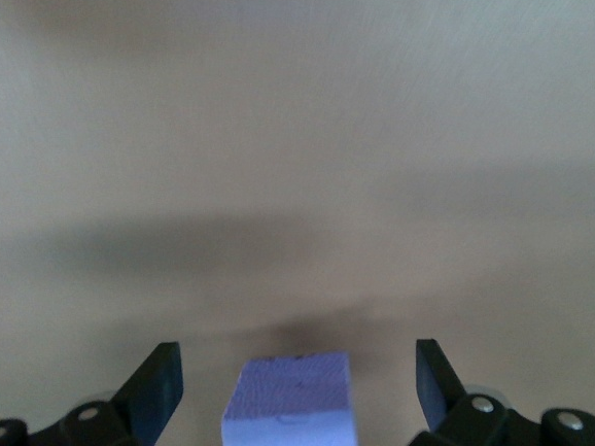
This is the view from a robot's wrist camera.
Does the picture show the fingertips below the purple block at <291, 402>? no
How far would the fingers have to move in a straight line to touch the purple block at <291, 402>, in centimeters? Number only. 2.7
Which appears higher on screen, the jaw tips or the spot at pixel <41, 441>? the jaw tips
